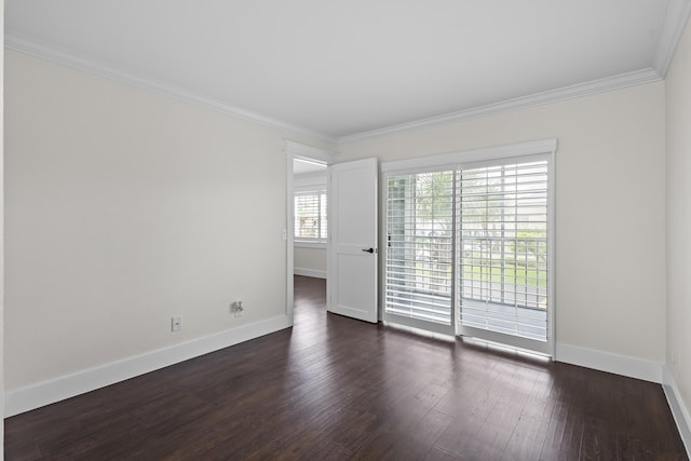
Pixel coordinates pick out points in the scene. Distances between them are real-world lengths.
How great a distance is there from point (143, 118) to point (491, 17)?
106 inches

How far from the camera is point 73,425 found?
7.39ft

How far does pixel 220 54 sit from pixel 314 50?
68 cm

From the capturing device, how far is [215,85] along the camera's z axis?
3121mm

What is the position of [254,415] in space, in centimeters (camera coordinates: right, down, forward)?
(-60, 121, 238)

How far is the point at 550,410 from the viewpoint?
7.93 ft

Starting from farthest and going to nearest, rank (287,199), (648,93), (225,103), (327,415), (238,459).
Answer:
(287,199) > (225,103) > (648,93) > (327,415) > (238,459)

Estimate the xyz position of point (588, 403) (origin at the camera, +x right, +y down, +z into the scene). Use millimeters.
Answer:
(1684, 1195, 2506)

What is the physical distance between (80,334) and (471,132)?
386 centimetres

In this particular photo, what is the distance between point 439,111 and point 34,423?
4.09m

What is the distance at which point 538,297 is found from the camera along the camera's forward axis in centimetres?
328

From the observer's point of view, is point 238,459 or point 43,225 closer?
point 238,459

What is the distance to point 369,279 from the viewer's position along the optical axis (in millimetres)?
4426

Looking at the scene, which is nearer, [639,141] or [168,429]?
[168,429]

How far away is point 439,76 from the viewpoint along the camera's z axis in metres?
2.90

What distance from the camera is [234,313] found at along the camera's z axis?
370cm

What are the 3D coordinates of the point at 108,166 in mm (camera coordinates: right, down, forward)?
(-1820, -489, 2781)

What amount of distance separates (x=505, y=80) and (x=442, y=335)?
2.57m

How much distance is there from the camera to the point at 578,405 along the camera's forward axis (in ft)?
8.14

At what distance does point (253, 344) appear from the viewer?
3.65m

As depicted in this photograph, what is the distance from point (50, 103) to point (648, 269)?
458 centimetres

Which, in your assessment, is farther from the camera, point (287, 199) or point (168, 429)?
point (287, 199)

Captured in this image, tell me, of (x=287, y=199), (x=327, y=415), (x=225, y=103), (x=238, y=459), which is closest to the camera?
(x=238, y=459)
